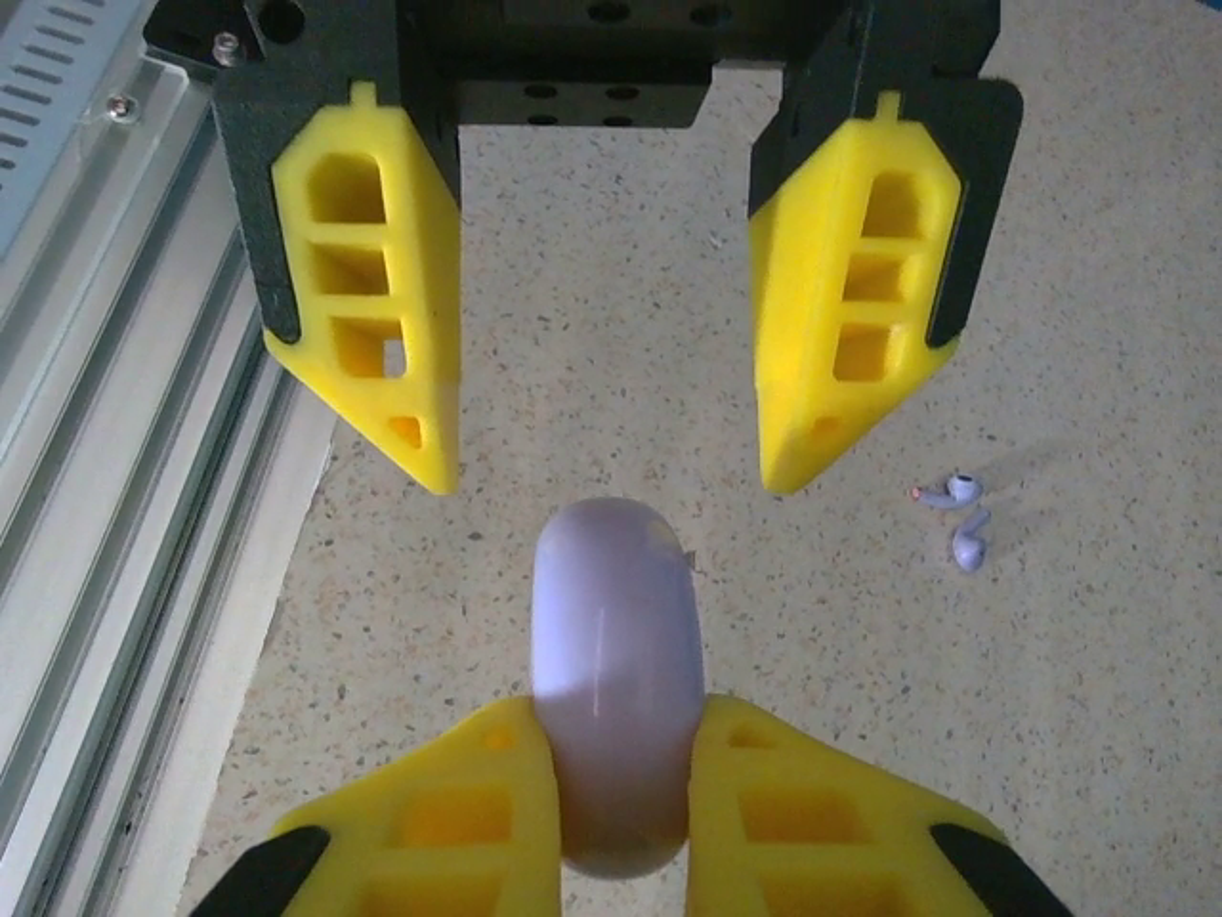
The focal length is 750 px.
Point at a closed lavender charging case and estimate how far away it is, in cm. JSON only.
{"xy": [611, 688], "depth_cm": 8.0}
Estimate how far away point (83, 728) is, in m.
0.240
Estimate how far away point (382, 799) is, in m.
0.067
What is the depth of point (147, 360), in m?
0.280
